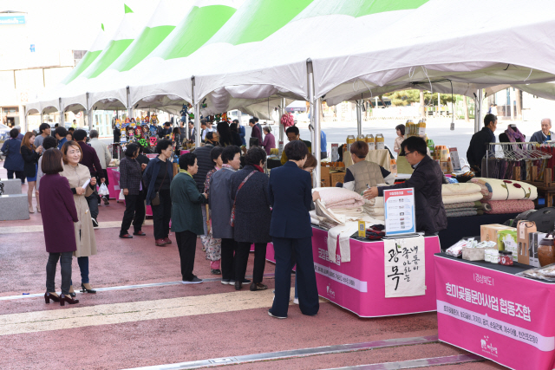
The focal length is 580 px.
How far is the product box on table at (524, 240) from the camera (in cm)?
440.6
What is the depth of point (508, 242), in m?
4.621
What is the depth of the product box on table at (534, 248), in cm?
433.2
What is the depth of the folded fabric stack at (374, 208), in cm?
652.7
